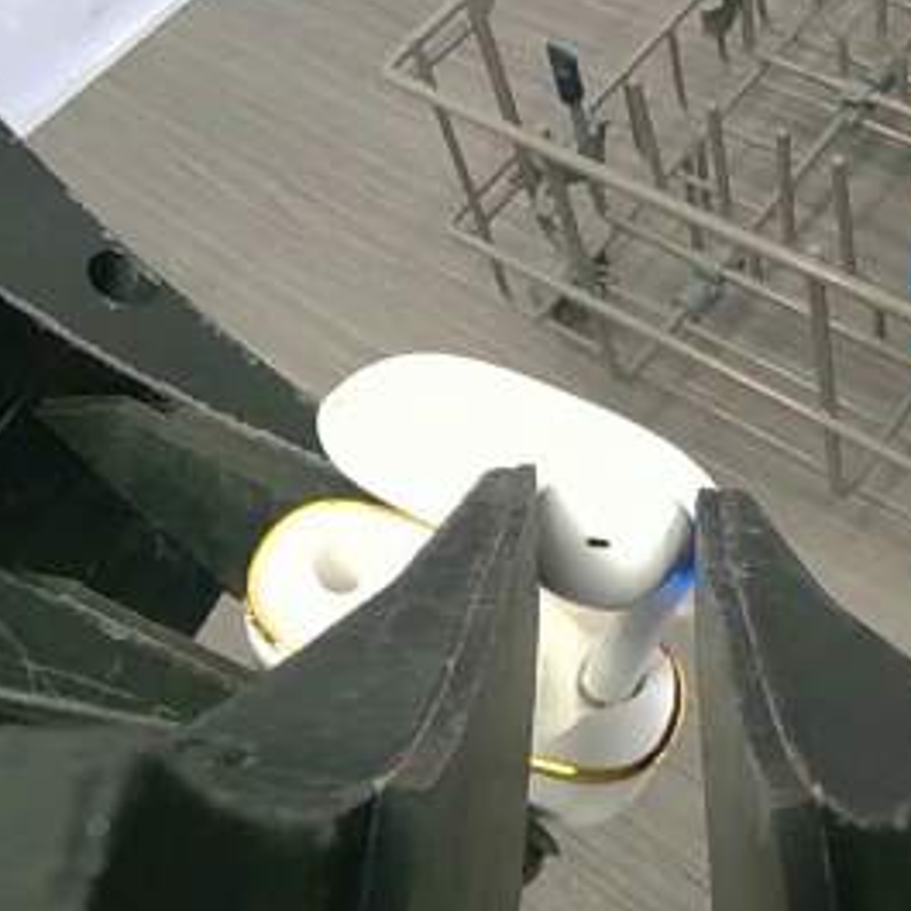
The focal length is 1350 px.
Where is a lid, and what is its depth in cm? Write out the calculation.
Position in the image: (414, 427)
Edges: (321, 440), (661, 440)
Span in pixels = 661 - 321 = 340 px
Physical span ≈ 4.0 cm
Depth = focal length · physical span / span in pixels = 1350 · 4.0 / 340 = 15.9 cm
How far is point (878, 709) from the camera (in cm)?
8.4
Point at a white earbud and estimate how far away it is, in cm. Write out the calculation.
Position in the image: (613, 548)
Edges: (615, 476), (615, 703)
Span in pixels = 703 - 476 = 227 px
Physical span ≈ 2.7 cm
Depth = focal length · physical span / span in pixels = 1350 · 2.7 / 227 = 16.1 cm
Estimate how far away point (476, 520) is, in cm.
13.2
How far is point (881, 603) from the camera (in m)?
0.44
